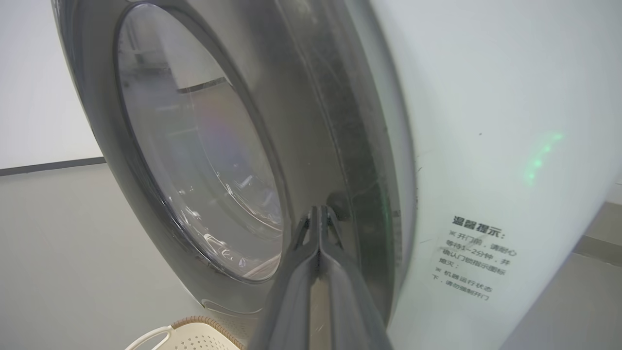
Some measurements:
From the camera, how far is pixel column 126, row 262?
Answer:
Approximately 70.9 centimetres.
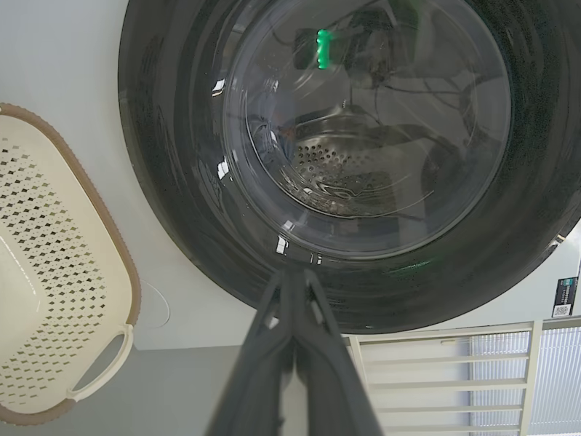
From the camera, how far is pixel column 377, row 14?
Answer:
Approximately 31.5 centimetres.
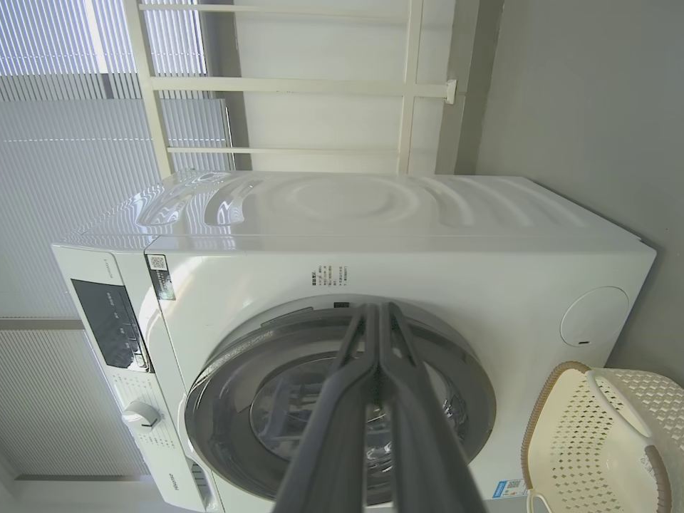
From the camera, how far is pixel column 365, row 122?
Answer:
Approximately 110.2 centimetres.
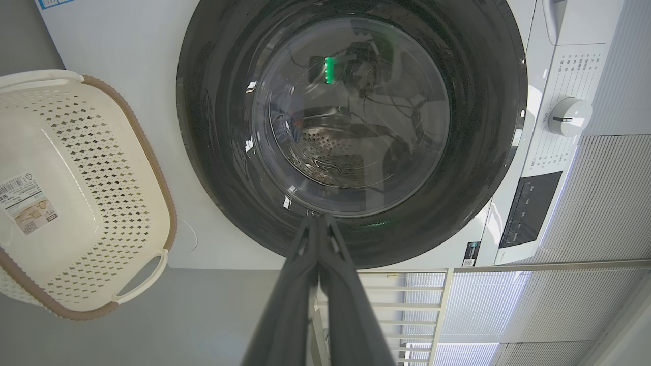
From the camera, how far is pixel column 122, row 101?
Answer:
Approximately 35.0 centimetres.
